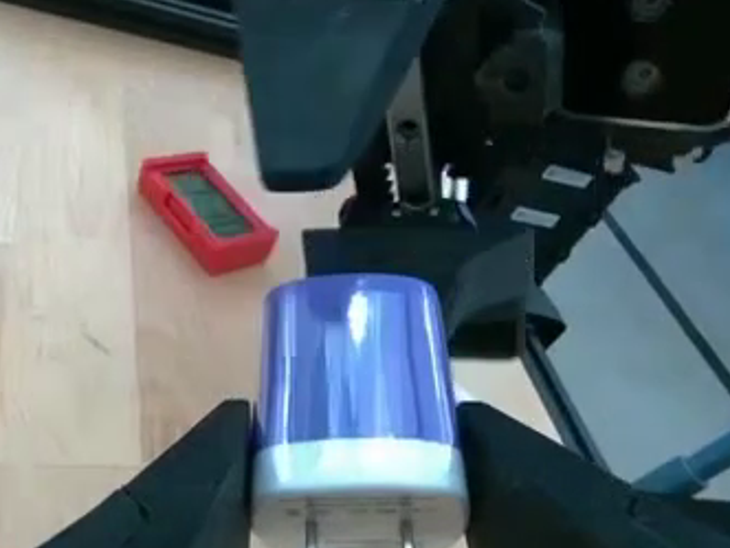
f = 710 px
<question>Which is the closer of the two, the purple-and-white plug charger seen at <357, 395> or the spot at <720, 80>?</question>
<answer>Between the spot at <720, 80> and the purple-and-white plug charger seen at <357, 395>, the nearer to the camera turns out to be the purple-and-white plug charger seen at <357, 395>.</answer>
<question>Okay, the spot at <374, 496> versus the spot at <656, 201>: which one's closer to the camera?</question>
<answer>Between the spot at <656, 201> and the spot at <374, 496>, the nearer to the camera turns out to be the spot at <374, 496>.</answer>
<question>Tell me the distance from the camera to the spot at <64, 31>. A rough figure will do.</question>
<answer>The z-distance from the camera to the spot at <64, 31> is 39 centimetres.</answer>
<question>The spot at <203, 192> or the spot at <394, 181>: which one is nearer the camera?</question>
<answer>In this photo, of the spot at <203, 192> and the spot at <394, 181>, the one closer to the camera is the spot at <394, 181>.</answer>
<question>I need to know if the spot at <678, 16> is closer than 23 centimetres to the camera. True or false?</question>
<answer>true</answer>
